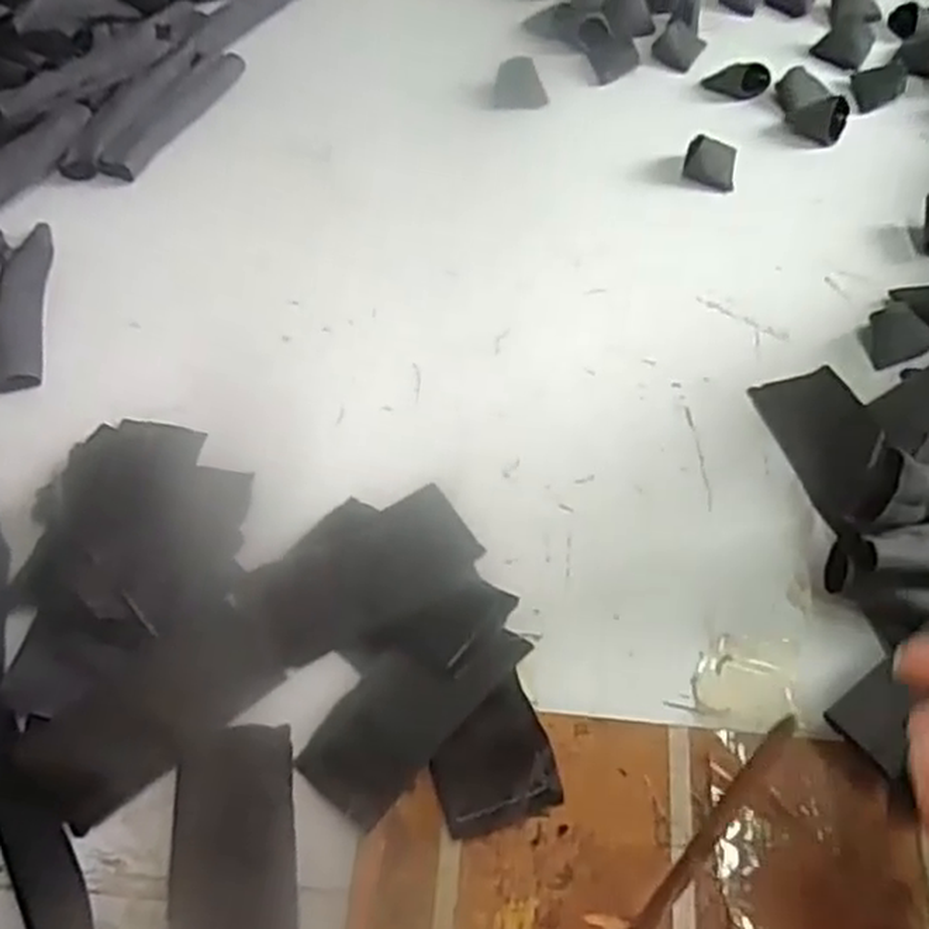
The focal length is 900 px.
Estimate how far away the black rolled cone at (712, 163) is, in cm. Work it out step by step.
Edges: (685, 154), (734, 172)
Physical span ≈ 3.8 cm
Apparent span = √((734 − 685)² + (172 − 154)²) = 52 px
Distance = focal length × physical span ÷ apparent span = 900 × 3.8 ÷ 52 = 65.8 cm
